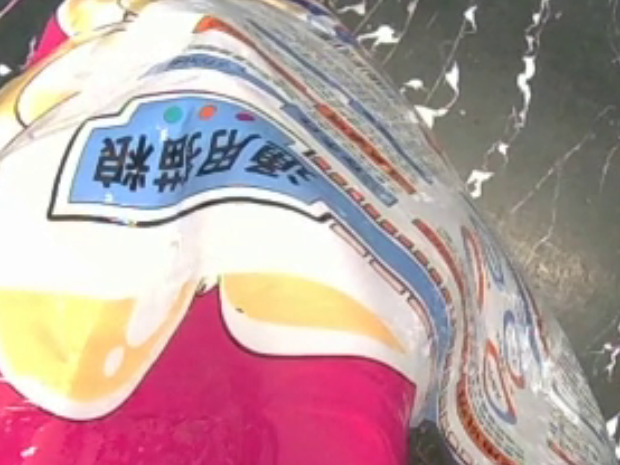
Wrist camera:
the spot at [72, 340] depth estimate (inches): 6.1
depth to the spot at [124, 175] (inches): 6.7
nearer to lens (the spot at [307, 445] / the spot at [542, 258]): spot at [307, 445]
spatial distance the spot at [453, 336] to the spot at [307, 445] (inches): 2.5
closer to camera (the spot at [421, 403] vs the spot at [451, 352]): spot at [421, 403]
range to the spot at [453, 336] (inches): 7.0
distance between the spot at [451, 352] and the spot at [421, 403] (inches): 1.1
